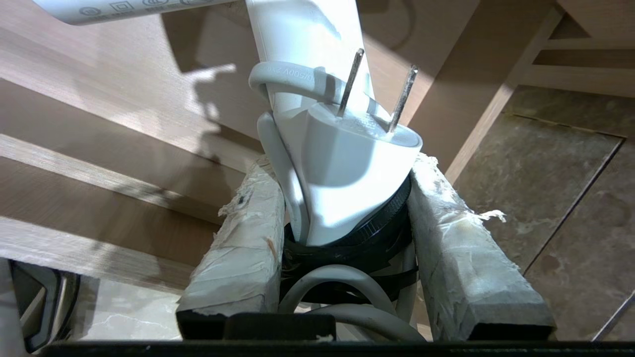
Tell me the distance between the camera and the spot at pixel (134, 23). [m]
0.333 m.
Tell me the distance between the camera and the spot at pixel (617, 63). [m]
0.260 m.
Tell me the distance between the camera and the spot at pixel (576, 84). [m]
0.328 m.
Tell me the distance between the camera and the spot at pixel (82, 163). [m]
0.267 m.
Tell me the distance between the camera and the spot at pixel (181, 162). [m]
0.362 m.
